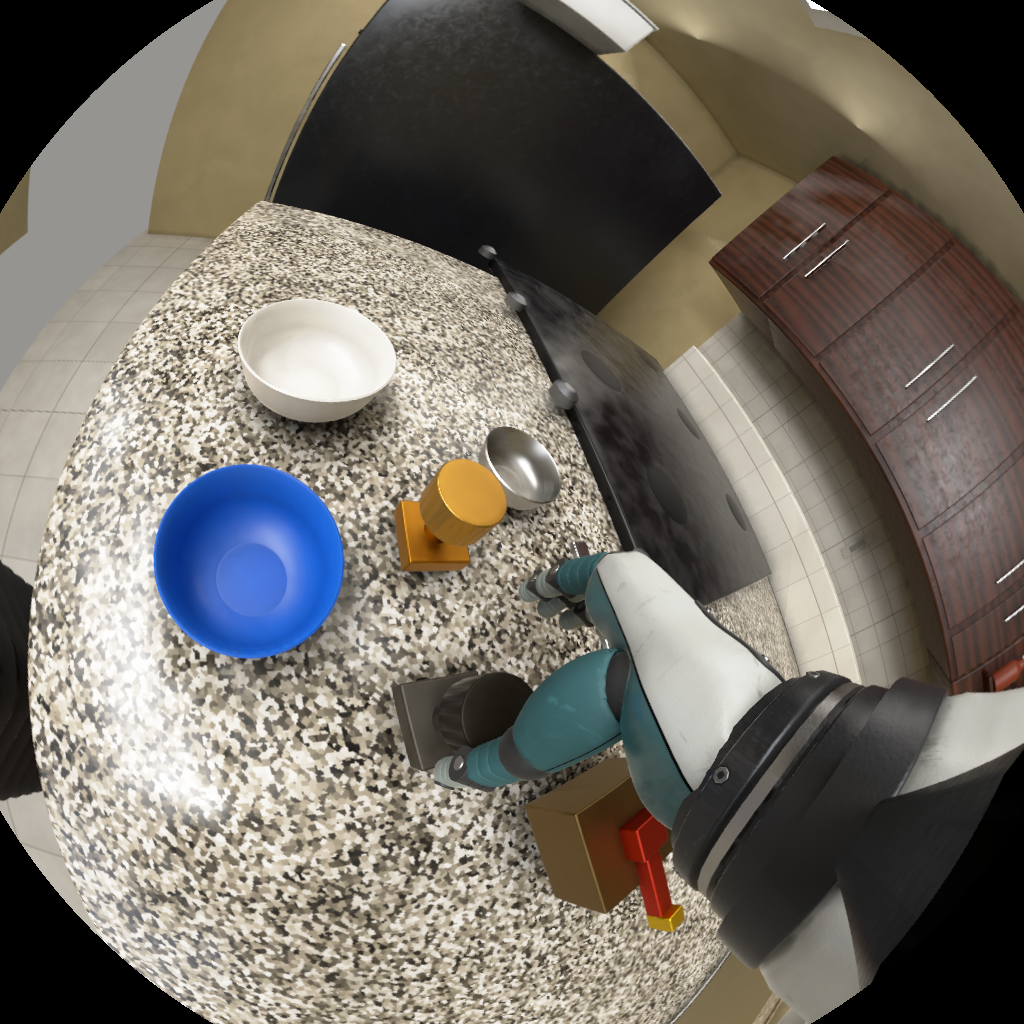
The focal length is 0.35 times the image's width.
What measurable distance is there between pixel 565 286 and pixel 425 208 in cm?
86.0

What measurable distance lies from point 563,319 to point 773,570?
906mm

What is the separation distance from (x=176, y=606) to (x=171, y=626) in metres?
0.043

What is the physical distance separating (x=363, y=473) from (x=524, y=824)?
30.5cm

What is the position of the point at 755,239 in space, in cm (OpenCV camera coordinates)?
(120.8, -135.2, 110.7)

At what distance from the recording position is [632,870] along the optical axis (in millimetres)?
140

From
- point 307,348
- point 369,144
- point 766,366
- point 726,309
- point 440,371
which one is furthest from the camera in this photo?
point 726,309

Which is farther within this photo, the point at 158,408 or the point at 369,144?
the point at 369,144

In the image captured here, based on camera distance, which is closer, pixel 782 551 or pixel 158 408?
pixel 158 408

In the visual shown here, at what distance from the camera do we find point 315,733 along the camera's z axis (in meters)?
0.161

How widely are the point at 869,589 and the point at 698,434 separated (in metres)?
1.364

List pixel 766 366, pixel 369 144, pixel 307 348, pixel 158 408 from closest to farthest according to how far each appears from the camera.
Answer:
1. pixel 158 408
2. pixel 307 348
3. pixel 369 144
4. pixel 766 366

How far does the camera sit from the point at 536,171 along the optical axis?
3.395 ft

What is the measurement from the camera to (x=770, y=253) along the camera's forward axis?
106.3cm

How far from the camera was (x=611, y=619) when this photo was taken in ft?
0.346

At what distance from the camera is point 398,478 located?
0.960ft

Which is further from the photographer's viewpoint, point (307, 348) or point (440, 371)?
point (440, 371)

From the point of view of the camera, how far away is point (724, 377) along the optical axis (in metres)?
1.840

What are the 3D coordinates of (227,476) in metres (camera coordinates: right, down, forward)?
(-0.165, -0.021, 0.161)

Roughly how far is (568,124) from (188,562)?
71.26 inches

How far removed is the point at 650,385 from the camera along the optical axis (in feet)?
3.013

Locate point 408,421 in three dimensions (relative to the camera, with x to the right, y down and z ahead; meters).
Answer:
(-0.101, -0.088, 0.332)

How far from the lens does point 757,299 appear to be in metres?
1.179
